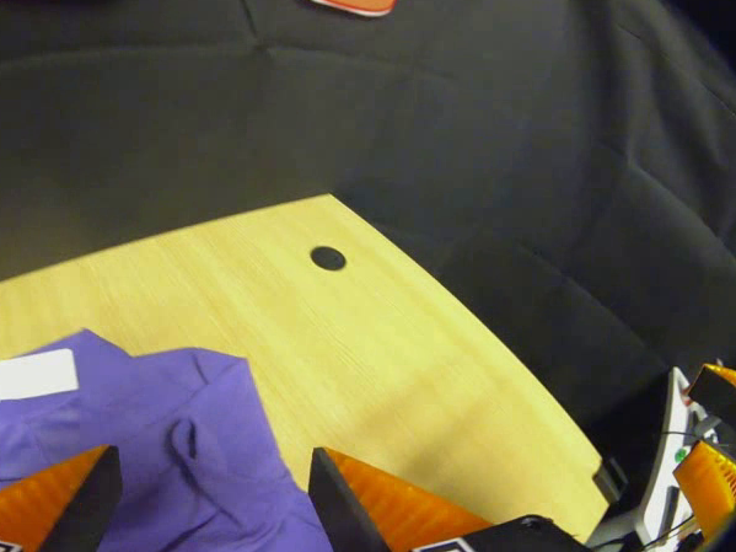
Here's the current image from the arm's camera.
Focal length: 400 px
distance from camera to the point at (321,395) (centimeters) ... 39.9
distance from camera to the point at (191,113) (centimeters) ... 35.2
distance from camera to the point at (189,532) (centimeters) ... 23.2
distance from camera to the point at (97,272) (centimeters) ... 40.7
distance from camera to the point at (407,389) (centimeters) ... 45.0
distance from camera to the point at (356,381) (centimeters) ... 43.1
